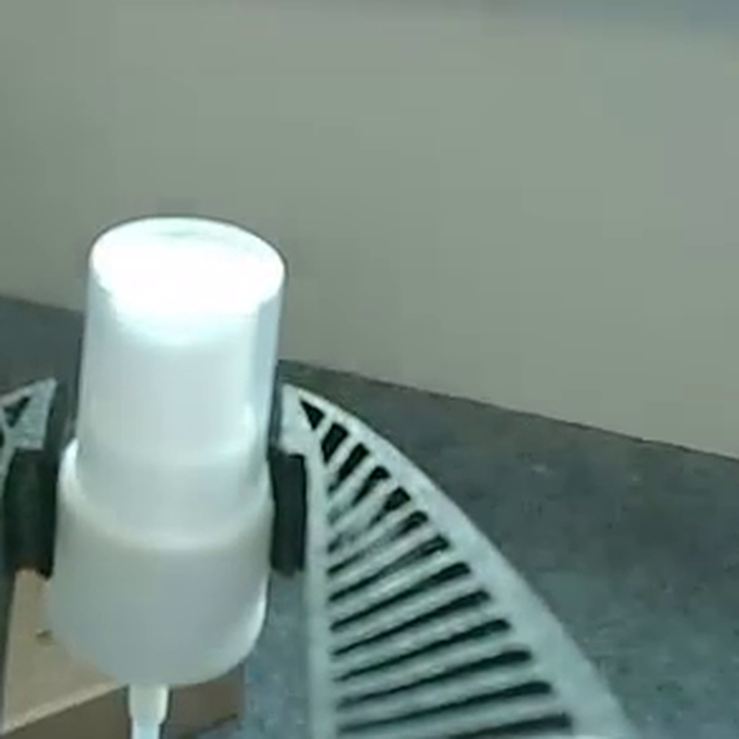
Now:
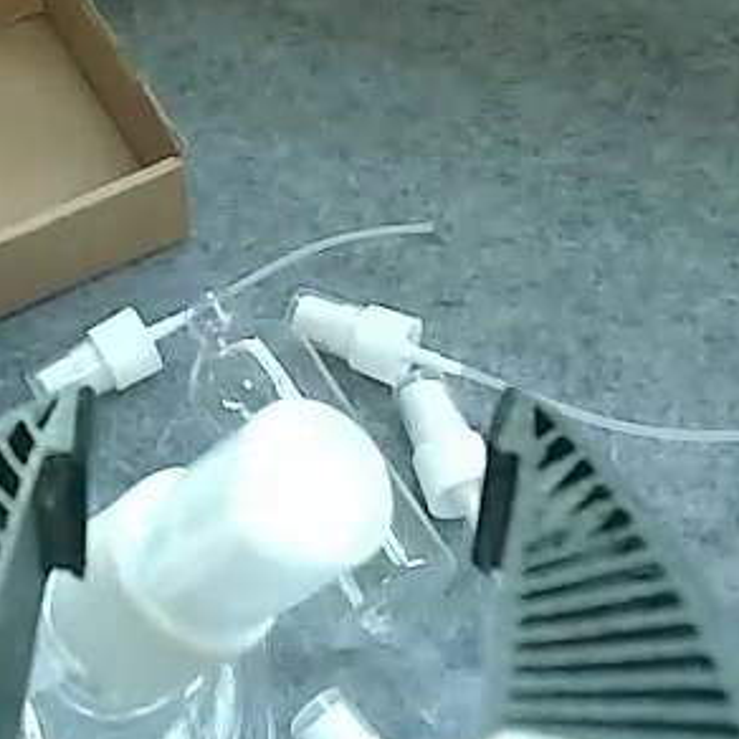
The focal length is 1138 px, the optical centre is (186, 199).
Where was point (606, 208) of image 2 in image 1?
[647, 702]
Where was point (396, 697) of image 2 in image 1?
out of view
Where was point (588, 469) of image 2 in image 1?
on the gripper
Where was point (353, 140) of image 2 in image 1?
hidden
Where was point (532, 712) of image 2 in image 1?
on the gripper
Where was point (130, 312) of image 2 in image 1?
out of view
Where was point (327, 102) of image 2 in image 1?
hidden
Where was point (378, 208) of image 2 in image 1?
hidden
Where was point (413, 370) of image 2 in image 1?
out of view
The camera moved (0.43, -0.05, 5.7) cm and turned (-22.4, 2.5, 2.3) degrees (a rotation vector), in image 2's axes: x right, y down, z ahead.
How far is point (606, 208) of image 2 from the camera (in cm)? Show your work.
Match in image 1: (647, 702)
Lens distortion: small
Corrected for the turn = (647, 702) rotated by (22.4, -2.5, -2.3) degrees = (564, 208)
Disparity in x = 564 - 606 = -42 px
Pixels from centre = 564 - 186 = 378 px
Depth = (focal length * move right - pixels from centre * move ahead) / disparity = (1138 * 0.43 - 378 * 5.7) / (-42) = (489.34 - 2154.6) / (-42) = -1665.26 / (-42) = 39.6 cm
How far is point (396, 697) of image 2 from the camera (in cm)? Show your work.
Match in image 1: out of view, so can't triangulate
Estimated depth: about 30.6 cm
